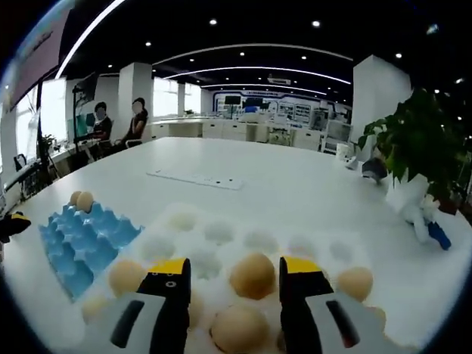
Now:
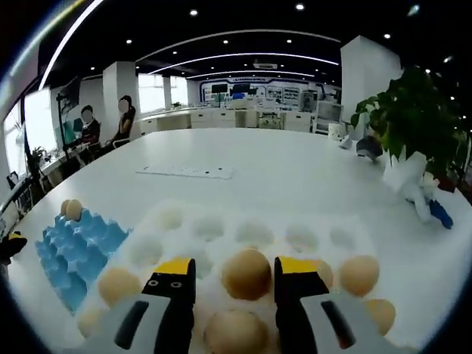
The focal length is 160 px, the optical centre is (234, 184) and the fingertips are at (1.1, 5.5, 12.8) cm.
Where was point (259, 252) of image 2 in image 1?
[265, 256]
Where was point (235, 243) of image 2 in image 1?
[243, 248]
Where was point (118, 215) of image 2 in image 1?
[130, 212]
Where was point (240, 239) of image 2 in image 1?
[247, 245]
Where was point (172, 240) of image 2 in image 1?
[183, 241]
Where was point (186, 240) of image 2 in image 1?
[197, 243]
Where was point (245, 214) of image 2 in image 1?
[253, 223]
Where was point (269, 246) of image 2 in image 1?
[274, 253]
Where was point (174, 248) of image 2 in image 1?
[185, 248]
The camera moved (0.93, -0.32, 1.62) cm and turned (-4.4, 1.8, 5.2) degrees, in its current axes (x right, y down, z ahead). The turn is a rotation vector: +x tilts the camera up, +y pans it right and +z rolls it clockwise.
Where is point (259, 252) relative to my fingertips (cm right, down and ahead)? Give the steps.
In image 1: (265, 256)
Lens distortion: too large to triangulate
Depth by eye ≈ 12.0 cm
Right of the camera ≈ 2.0 cm
Down from the camera ≈ 5.5 cm
Offset = (right, down, depth) − fingertips = (2.0, 5.5, 12.0) − (1.1, 5.5, 12.8) = (0.9, 0.0, -0.8) cm
Between the fingers? yes
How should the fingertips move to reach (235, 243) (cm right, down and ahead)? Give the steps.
In image 1: (243, 248)
Lens distortion: too large to triangulate
Depth by eye ≈ 15.7 cm
Right of the camera ≈ 0.1 cm
Down from the camera ≈ 6.0 cm
Offset = (right, down, depth) − fingertips = (0.1, 6.0, 15.7) − (1.1, 5.5, 12.8) = (-1.0, 0.5, 2.9) cm
Between the fingers? no
